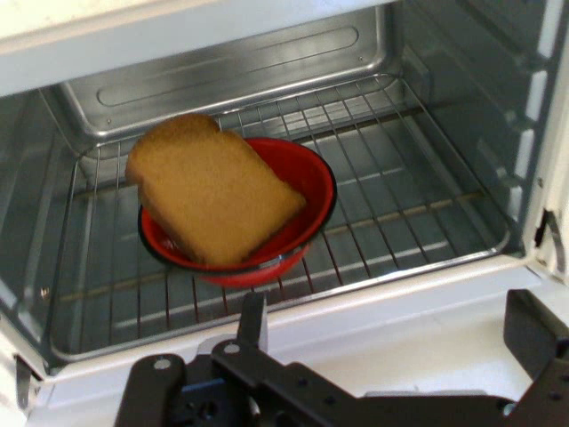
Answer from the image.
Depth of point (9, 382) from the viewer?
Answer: About 37.8 centimeters
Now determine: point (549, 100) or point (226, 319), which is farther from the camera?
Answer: Point (226, 319)
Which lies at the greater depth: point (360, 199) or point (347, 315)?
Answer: Point (360, 199)
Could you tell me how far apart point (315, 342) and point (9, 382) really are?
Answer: About 21.5 centimeters
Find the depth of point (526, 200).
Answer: About 39.5 centimeters
